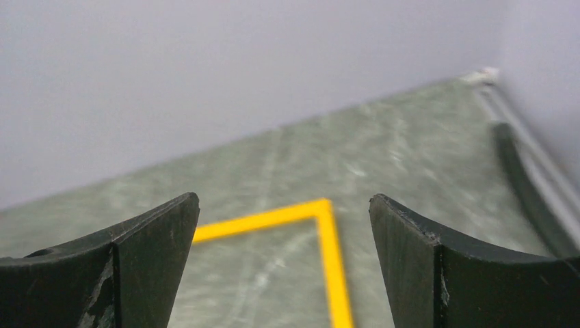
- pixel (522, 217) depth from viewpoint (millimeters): 348
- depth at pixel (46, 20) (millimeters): 377
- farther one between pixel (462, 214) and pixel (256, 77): pixel (256, 77)
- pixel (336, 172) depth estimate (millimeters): 461
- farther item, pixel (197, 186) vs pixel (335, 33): pixel (197, 186)
